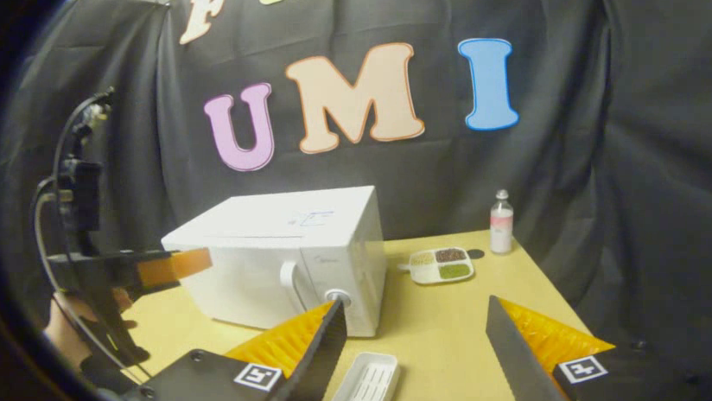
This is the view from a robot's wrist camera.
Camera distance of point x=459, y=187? I'd say 78.2 cm.
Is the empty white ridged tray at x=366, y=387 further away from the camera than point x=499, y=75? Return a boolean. false
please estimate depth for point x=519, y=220 It's roughly 77.6 cm from the lens.
